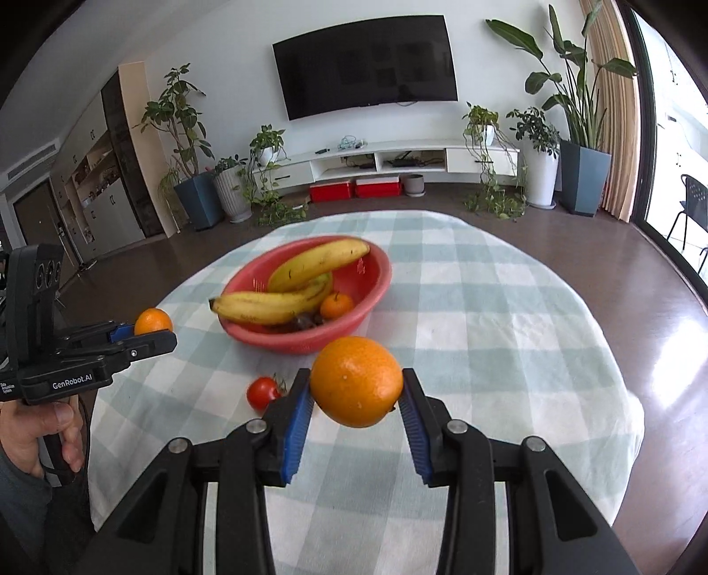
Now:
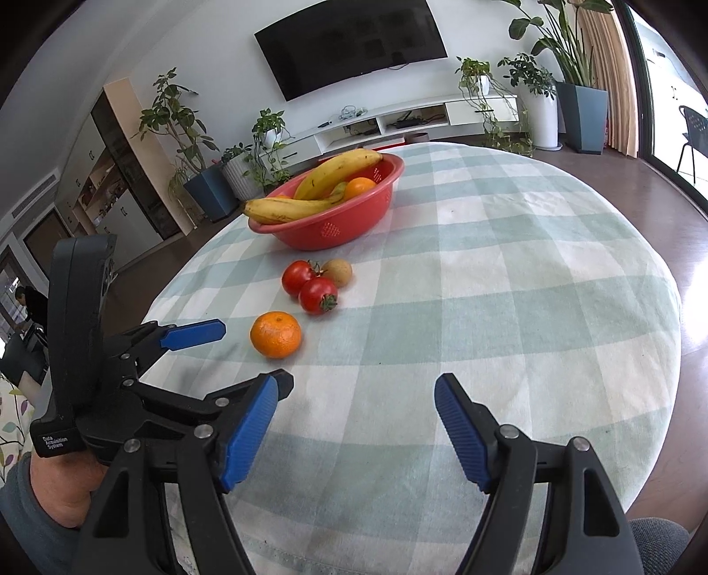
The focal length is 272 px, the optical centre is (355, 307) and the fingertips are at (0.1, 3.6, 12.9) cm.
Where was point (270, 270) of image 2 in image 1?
[237, 361]
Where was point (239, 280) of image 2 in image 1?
[205, 360]
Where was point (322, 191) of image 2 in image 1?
[299, 283]
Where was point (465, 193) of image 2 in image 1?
[451, 306]
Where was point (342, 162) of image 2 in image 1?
[324, 256]
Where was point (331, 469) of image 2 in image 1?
out of view
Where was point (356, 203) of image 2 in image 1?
[330, 333]
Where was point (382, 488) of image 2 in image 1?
out of view
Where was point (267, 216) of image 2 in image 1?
[236, 317]
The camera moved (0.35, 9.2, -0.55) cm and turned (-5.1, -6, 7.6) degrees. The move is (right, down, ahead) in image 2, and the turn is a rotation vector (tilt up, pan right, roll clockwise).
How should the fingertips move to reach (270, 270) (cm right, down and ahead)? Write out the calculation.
In image 1: (237, 361)
Lens distortion: too large to triangulate
Depth ≈ 30.1 cm
Right of the camera ≈ -9.8 cm
Down from the camera ≈ -4.2 cm
From the fingertips = (right, down, depth) − fingertips = (-9.8, -4.2, 30.1) − (0.1, 3.6, 12.9) = (-9.9, -7.8, 17.2) cm
Between the fingers? no
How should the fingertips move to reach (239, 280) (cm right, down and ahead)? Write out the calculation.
In image 1: (205, 360)
Lens distortion: too large to triangulate
Depth ≈ 31.7 cm
Right of the camera ≈ -14.5 cm
Down from the camera ≈ -3.4 cm
From the fingertips = (right, down, depth) − fingertips = (-14.5, -3.4, 31.7) − (0.1, 3.6, 12.9) = (-14.6, -7.0, 18.8) cm
Between the fingers? no
